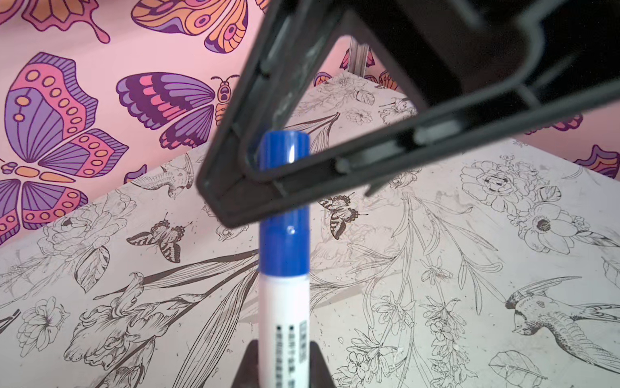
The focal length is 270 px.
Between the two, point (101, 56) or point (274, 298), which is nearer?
point (274, 298)

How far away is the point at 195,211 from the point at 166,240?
0.06 meters

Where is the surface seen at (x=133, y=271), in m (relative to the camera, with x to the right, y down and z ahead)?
(-0.242, 0.099, 0.344)

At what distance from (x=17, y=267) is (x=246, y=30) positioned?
50.8 cm

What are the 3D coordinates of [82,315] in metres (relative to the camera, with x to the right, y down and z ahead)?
(-0.281, 0.140, 0.303)

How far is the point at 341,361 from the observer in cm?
28.8

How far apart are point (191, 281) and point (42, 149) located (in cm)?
29.2

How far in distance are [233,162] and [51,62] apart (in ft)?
1.47

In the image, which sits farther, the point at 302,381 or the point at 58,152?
the point at 58,152

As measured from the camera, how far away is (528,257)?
0.38 meters

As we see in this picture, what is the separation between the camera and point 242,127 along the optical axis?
0.06 m

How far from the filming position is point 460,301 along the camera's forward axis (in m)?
0.34

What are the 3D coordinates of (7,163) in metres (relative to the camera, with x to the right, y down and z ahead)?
(-0.425, -0.040, 0.339)

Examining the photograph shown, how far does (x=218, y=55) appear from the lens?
1.605ft

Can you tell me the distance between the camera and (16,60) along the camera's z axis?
305 mm

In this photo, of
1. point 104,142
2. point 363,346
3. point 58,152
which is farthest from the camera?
point 104,142

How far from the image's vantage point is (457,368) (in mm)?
290

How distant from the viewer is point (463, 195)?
1.479 feet

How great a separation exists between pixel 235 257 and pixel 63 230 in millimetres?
282

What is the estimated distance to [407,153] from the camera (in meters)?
0.05

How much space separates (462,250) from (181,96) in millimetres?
502

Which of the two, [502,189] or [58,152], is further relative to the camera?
[502,189]

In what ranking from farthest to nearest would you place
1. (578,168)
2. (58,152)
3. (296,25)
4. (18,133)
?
(578,168), (58,152), (18,133), (296,25)
